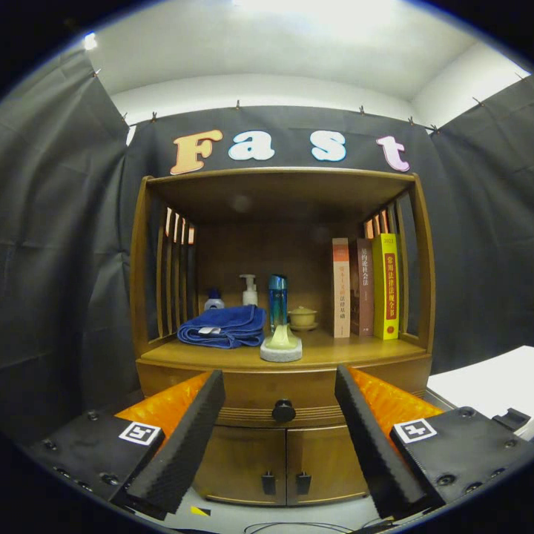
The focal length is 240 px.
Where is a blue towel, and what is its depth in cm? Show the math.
Pixel: (223, 326)
Endpoints: (179, 326), (263, 327)
Apparent size = sqrt((263 - 179)^2 + (327 - 326)^2) = 84 px
Real size ≈ 19.6 cm
Depth = focal length * real size / apparent size = 240 * 19.6 / 84 = 56.0 cm
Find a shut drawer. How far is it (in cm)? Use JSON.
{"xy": [282, 389], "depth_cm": 38.3}
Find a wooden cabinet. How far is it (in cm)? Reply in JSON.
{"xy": [282, 452], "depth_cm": 36.7}
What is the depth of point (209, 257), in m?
0.796
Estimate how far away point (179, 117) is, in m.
1.295
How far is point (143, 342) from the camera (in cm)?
42.1
